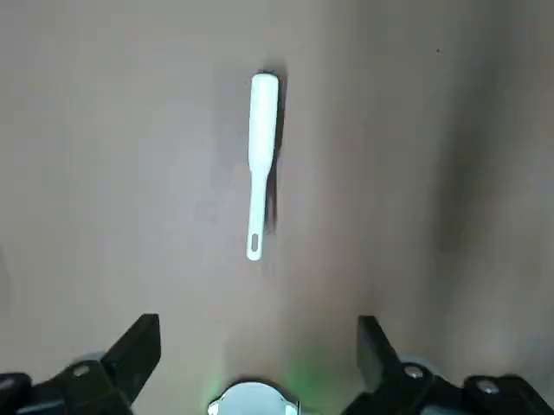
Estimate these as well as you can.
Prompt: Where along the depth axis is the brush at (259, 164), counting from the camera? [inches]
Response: The brush at (259, 164) sits about 20.3 in away.

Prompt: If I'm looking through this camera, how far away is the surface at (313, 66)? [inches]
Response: 20.4 in or so.

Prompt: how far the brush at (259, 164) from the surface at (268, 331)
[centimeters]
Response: That's roughly 34.0 cm.

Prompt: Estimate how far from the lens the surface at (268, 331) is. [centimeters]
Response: Roughly 66.0 cm from the viewpoint.

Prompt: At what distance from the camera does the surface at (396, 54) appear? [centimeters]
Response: It's roughly 51.1 cm from the lens.

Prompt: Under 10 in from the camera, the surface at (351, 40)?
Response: nope

